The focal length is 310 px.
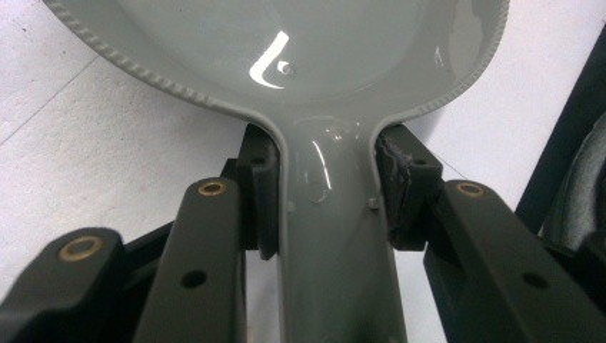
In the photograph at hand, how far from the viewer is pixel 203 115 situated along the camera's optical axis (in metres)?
0.13

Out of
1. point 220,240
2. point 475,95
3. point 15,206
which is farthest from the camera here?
point 475,95

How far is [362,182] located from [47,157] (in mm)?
117

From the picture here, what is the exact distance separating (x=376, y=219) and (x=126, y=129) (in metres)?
0.10

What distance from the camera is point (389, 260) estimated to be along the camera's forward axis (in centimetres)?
8.4

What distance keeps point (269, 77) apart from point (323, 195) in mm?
55

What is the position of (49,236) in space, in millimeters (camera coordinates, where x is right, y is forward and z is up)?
(-91, 111, -24)

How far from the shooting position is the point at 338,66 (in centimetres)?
12.7

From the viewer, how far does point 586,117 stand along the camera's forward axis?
8.67 inches

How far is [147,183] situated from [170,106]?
34 millimetres

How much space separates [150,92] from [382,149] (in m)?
0.10

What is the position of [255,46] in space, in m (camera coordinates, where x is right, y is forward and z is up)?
(-0.018, 0.119, 0.048)

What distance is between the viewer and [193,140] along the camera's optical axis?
0.424 feet

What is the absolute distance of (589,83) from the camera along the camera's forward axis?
20.9 cm

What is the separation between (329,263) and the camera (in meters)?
0.08

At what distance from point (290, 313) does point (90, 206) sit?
3.47 inches

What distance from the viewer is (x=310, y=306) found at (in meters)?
0.08

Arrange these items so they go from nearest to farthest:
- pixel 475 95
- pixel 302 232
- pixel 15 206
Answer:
pixel 302 232, pixel 15 206, pixel 475 95

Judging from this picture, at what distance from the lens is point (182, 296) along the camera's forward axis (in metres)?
0.05

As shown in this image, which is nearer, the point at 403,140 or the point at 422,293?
the point at 403,140

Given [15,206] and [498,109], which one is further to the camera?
[498,109]

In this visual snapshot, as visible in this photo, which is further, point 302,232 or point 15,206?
point 15,206

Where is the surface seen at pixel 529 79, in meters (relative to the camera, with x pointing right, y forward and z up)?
(0.131, 0.176, 0.053)
